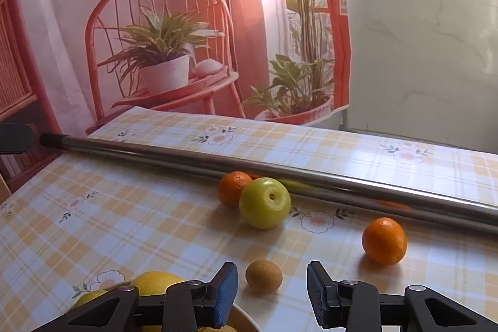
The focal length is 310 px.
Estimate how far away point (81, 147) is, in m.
0.467
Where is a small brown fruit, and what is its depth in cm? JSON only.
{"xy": [263, 276], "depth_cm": 22.6}
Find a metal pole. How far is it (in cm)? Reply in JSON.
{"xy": [327, 185], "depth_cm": 29.6}
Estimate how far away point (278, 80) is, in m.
0.962
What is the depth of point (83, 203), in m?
0.359
